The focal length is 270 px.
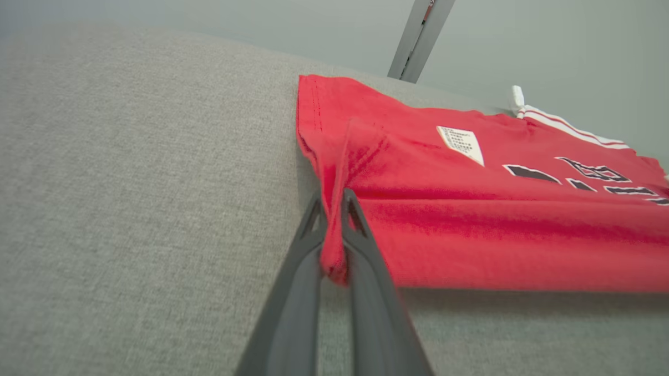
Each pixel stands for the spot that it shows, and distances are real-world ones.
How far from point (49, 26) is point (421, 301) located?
0.428 metres

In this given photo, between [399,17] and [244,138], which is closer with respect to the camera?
[244,138]

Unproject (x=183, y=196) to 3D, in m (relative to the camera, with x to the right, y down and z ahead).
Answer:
(-0.084, 0.005, 0.148)

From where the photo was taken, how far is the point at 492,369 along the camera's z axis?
5.03 inches

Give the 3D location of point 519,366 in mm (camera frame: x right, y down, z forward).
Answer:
(90, 87, 131)

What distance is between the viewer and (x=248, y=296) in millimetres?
123

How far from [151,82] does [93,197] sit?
0.122 meters

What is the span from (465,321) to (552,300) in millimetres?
64

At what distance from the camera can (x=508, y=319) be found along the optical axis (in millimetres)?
145

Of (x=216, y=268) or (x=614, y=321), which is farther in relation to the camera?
(x=614, y=321)

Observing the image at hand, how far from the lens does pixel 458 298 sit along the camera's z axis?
14.8 cm

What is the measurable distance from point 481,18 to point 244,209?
635mm

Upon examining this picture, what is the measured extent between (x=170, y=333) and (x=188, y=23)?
629mm

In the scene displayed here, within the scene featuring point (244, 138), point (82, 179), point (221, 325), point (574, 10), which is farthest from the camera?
point (574, 10)

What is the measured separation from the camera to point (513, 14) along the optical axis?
0.530m

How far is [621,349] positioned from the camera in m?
0.146

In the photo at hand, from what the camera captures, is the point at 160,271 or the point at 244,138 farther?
the point at 244,138

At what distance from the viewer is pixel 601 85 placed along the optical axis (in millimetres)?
629

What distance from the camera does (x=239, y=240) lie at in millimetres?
139

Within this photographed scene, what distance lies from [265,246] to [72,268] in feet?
0.281

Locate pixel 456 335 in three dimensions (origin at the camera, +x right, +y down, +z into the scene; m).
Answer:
(0.061, 0.073, 0.134)

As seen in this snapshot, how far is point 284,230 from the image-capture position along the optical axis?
14.9 cm

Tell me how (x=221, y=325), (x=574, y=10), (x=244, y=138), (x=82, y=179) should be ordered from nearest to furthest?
(x=221, y=325) < (x=82, y=179) < (x=244, y=138) < (x=574, y=10)
